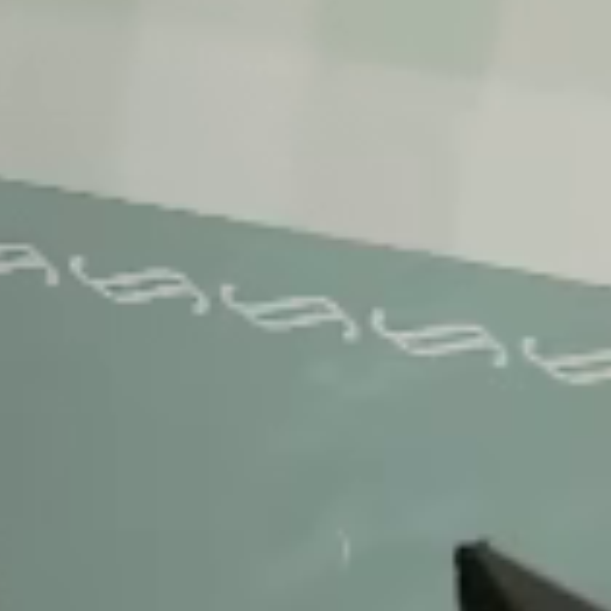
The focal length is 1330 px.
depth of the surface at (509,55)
~12.3 in
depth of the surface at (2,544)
~13.1 in
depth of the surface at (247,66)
~12.3 in
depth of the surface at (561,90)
~12.3 in
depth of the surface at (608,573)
~13.2 in
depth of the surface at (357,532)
~13.1 in
